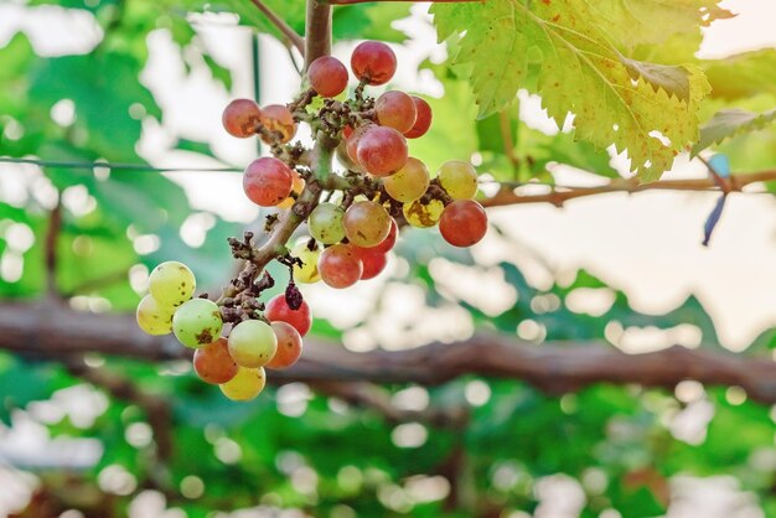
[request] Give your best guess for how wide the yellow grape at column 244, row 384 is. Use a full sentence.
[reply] The true width of the yellow grape at column 244, row 384 is 17 mm.
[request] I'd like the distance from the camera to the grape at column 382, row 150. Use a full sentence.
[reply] The grape at column 382, row 150 appears at a camera distance of 533 mm.
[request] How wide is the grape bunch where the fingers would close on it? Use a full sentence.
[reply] The grape bunch has a width of 82 mm.
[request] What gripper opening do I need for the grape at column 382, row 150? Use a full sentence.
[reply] Measured across, the grape at column 382, row 150 comes to 17 mm.
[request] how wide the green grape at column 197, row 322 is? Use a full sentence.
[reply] The green grape at column 197, row 322 measures 18 mm across.
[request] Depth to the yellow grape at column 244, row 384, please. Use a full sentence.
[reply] Relative to the camera, the yellow grape at column 244, row 384 sits at a depth of 553 mm.
